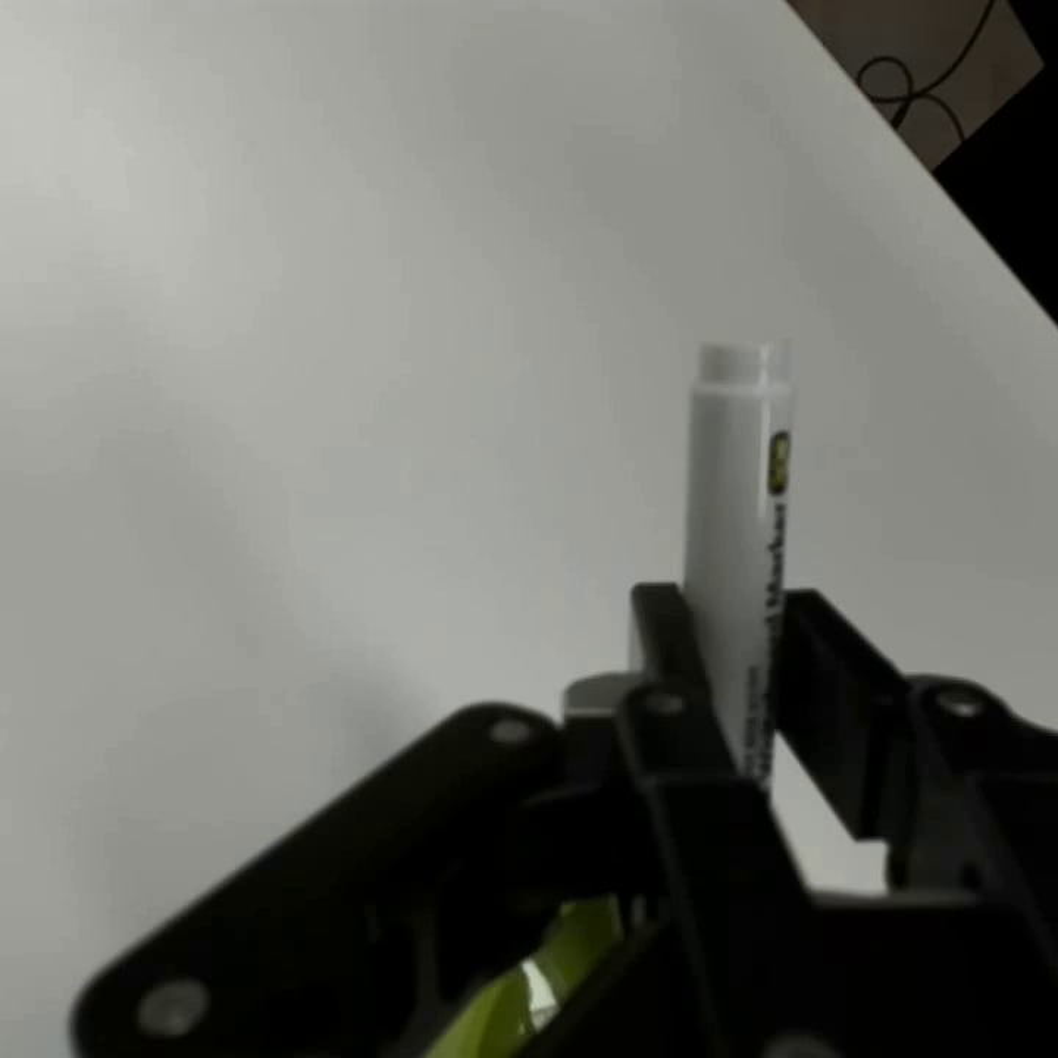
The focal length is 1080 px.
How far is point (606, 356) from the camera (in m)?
0.33
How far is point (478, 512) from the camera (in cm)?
30.4
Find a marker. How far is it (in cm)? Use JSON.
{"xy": [733, 482], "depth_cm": 16.2}
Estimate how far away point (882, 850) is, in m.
0.13
